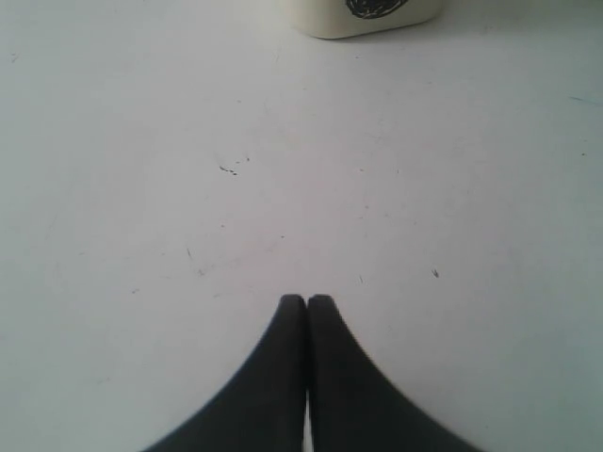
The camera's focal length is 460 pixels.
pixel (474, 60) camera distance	42.6 centimeters.
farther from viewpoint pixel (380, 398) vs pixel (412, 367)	Pixel (412, 367).
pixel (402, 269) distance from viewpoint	27.5 centimeters.
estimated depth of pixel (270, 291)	26.8 centimeters.
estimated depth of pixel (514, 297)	25.9 centimeters.
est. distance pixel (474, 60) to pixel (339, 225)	23.3 centimeters.
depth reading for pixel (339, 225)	30.2 centimeters.
